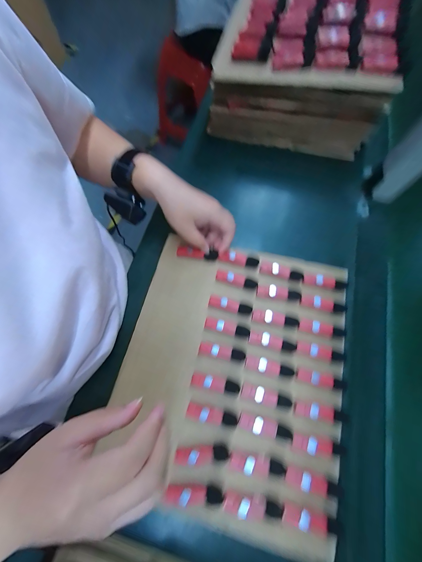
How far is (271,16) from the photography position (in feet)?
1.288

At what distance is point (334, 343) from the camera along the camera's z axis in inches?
12.03

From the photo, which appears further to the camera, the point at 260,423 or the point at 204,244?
the point at 204,244

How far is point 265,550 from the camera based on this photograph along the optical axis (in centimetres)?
24.1

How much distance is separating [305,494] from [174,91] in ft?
5.125

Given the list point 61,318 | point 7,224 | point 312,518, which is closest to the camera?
point 7,224

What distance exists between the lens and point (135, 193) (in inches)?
13.20

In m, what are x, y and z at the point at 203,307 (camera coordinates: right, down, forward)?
(-0.011, 0.039, 0.332)

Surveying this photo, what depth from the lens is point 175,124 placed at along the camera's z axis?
1308 millimetres

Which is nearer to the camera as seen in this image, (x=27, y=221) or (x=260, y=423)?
(x=27, y=221)

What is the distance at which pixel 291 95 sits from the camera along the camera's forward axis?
367 millimetres

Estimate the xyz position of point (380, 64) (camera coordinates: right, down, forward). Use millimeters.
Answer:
(251, -321, 329)

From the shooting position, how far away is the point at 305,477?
25.7 cm

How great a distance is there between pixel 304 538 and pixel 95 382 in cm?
29.3

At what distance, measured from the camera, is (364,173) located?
0.423 m

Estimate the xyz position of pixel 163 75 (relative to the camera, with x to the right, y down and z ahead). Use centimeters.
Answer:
(-24.7, -106.8, 115.5)

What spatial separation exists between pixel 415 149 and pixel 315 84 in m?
0.178

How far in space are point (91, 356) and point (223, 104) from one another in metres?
0.473

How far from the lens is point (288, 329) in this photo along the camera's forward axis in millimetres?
317

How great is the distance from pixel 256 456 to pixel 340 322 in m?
0.205

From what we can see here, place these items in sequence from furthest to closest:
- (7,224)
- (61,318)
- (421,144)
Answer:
(421,144) → (61,318) → (7,224)

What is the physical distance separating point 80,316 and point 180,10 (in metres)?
1.268

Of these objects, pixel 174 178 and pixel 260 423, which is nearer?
pixel 260 423
